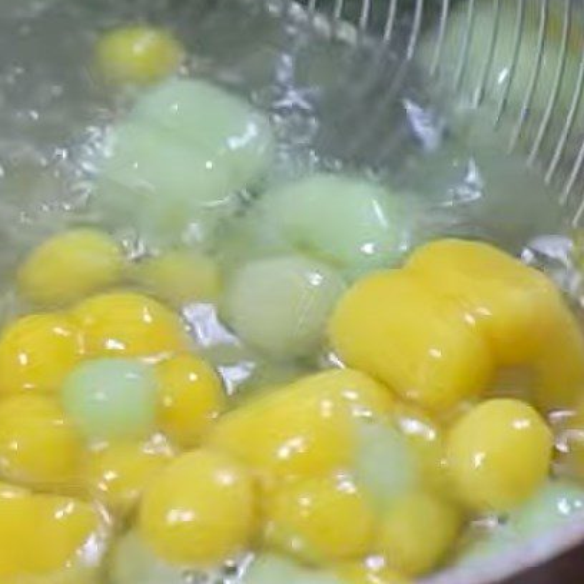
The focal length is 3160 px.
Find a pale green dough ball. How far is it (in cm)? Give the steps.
Pixel: (182, 156)
Endpoints: (102, 205), (259, 112)
Apparent size = √((259 − 102)² + (205 − 112)²) = 182 px
Actual size ≈ 3.4 cm
Distance = focal length × actual size ÷ apparent size = 3160 × 3.4 ÷ 182 = 59.0 cm
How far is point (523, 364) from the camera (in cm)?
53.9
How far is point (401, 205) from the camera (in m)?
0.58
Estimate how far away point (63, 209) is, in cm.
58.6
